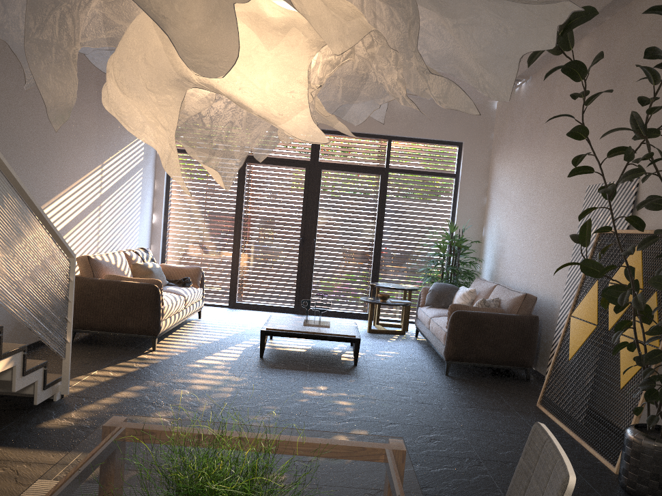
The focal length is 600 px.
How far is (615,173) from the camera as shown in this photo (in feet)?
17.0

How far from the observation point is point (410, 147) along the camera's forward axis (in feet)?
31.4

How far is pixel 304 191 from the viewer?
31.2 feet

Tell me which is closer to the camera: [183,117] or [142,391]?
[183,117]

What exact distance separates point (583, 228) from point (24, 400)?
13.4 feet

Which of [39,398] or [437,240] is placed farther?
[437,240]

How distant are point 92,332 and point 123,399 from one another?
1.90m

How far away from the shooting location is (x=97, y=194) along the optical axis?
7.16m

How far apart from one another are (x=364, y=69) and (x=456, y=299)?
21.9ft

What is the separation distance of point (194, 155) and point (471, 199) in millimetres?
8607

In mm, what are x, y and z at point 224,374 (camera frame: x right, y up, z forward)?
(-963, -1152, 5442)

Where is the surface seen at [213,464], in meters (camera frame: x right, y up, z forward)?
(-0.22, -0.41, 1.14)

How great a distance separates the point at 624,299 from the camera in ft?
11.7

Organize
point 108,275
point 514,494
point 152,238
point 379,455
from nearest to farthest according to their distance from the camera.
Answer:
point 514,494 → point 379,455 → point 108,275 → point 152,238

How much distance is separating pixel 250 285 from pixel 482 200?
3.89 meters

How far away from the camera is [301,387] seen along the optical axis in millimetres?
5224

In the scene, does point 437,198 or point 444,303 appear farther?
point 437,198

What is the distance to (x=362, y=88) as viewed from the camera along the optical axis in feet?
4.48

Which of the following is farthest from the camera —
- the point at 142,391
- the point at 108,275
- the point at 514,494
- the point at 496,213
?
the point at 496,213

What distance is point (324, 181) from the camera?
378 inches

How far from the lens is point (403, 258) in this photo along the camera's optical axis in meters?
9.63

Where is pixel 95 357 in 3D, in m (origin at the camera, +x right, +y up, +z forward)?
(-2.22, -1.03, 5.69)

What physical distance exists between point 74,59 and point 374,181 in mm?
8650
